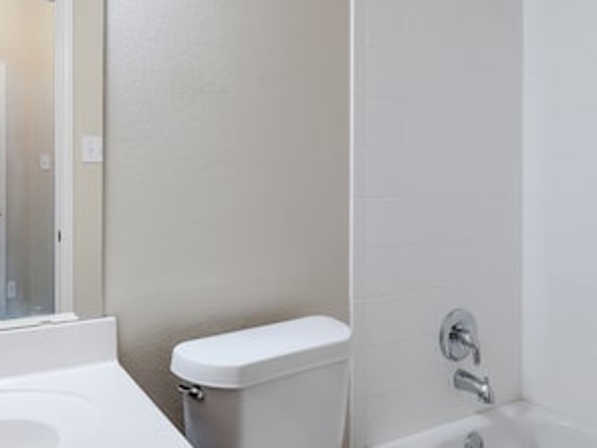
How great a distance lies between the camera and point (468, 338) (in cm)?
194

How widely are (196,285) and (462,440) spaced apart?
1.02 metres

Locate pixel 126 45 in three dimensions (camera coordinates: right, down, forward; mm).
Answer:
(-401, -420, 1350)

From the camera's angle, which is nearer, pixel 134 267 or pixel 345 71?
pixel 134 267

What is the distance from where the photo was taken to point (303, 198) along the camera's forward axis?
1633 millimetres

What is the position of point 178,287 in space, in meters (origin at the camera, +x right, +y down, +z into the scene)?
(-0.29, 0.15, 1.46)

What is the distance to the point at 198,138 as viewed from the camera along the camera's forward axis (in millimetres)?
1455

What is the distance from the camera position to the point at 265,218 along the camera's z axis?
62.1 inches

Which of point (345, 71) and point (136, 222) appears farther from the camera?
point (345, 71)

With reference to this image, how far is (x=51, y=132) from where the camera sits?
4.28 ft

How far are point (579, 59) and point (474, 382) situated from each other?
1.12 meters

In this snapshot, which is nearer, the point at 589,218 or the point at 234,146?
the point at 234,146

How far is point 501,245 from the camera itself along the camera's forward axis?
2.04m

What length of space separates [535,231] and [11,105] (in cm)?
170

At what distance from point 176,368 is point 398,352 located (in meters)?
0.78

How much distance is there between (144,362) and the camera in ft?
4.68

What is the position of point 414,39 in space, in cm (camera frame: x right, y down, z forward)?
(37, -58, 179)

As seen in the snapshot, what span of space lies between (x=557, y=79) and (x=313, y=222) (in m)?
1.02

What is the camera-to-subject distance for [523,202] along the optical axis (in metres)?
2.10

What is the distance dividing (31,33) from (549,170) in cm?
165

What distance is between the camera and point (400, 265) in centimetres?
181
